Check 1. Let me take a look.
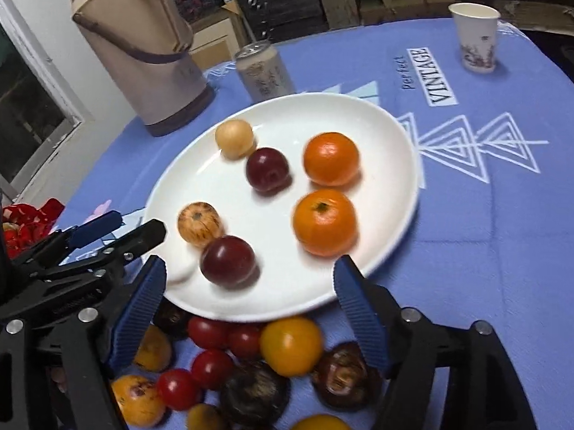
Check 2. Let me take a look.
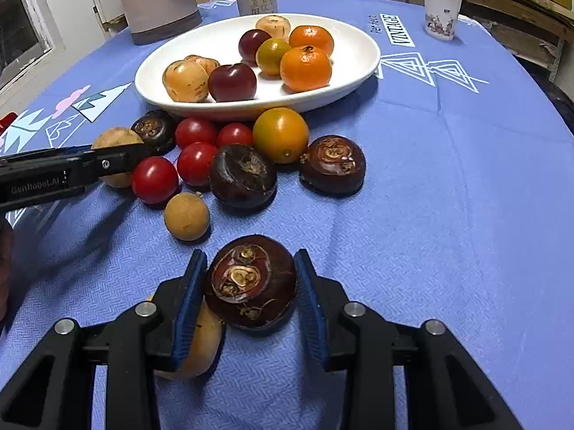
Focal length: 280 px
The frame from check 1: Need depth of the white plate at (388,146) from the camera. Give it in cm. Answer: 21.3
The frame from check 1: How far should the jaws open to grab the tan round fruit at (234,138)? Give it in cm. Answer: 4.3
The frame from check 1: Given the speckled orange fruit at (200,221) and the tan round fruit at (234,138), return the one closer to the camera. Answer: speckled orange fruit
